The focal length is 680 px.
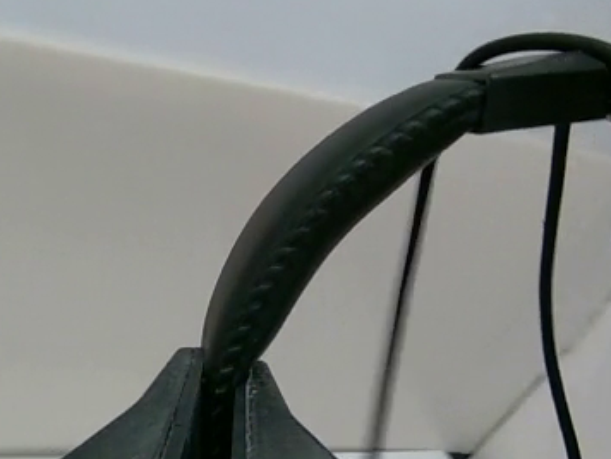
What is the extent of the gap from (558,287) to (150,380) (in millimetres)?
526

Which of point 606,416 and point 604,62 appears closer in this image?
point 604,62

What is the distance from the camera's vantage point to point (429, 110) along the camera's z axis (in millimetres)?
127

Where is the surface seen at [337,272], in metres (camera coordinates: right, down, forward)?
(0.033, 0.046, 0.725)

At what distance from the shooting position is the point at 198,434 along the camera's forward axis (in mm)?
104

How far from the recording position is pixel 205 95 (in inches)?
21.15

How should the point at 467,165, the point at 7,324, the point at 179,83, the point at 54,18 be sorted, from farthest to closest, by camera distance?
the point at 467,165 → the point at 7,324 → the point at 179,83 → the point at 54,18

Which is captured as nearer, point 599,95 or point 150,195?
point 599,95

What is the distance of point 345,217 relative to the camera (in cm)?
12.6

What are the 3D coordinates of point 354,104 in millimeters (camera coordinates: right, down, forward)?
(41, -107, 598)

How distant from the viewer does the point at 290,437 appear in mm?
89

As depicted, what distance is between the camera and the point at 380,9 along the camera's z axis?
569mm

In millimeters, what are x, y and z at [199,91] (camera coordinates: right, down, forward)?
(-83, -107, 534)

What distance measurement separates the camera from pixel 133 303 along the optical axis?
65.0 centimetres

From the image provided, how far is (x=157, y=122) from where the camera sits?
1.762 feet

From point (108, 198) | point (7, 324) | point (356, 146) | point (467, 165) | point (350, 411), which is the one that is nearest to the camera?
point (356, 146)

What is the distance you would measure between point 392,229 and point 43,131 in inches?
14.21

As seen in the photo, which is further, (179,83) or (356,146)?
(179,83)

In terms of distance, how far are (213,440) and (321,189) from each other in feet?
0.161

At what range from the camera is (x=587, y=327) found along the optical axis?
0.972 metres

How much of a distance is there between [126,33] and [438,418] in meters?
0.751

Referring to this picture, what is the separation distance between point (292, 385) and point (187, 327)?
0.637 ft

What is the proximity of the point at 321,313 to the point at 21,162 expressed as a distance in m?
0.375
